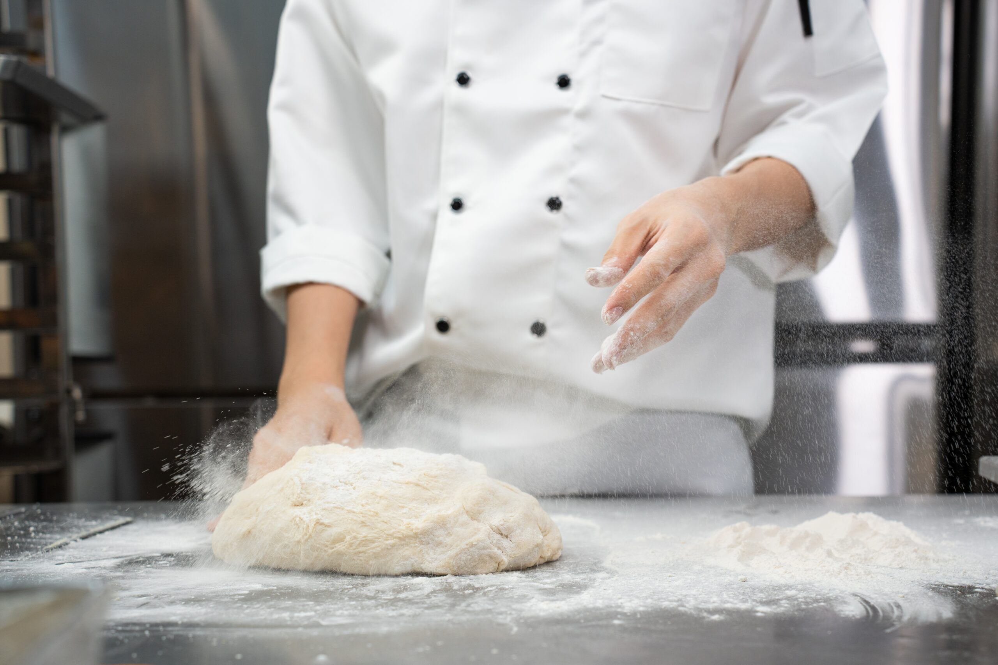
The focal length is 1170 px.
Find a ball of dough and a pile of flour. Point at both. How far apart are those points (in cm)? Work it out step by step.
Ball of dough: at (385, 515), depth ≈ 93.1 cm
Pile of flour: at (825, 548), depth ≈ 94.3 cm
Offset across the image ≈ 35.4 cm
Depth offset = 94.3 − 93.1 = 1.2 cm
Distance = √(offset across the image² + depth offset²) = √(35.4² + 1.2²) = 35.4 cm
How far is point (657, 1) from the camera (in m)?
1.203
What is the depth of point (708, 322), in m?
1.217
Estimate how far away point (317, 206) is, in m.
1.306
